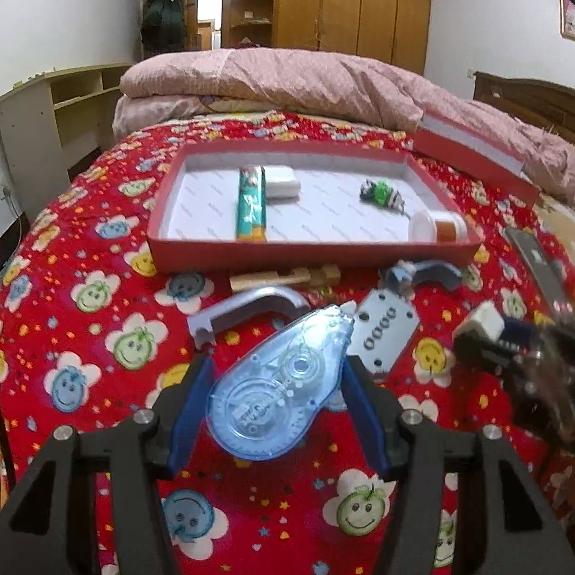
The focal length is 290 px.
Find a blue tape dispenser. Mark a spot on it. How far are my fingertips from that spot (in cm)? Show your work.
Where the fingertips would meet: pixel (274, 361), depth ≈ 13.1 cm
Blue tape dispenser: pixel (267, 401), depth ≈ 10.5 cm
Ahead = object depth - fingertip depth = 10.5 - 13.1 = -2.6 cm
Right of the fingertips ≈ -0.3 cm
Down from the fingertips ≈ 0.9 cm
Total distance = √(ahead² + right² + down²) = √((-2.6)² + (-0.3)² + 0.9²) = 2.8 cm
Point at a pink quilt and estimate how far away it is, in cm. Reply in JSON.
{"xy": [353, 88], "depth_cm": 65.1}
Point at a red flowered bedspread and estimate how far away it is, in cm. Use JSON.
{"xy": [93, 329], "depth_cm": 16.3}
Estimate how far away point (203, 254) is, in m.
0.185
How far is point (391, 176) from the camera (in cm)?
32.8
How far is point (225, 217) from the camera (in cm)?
24.2
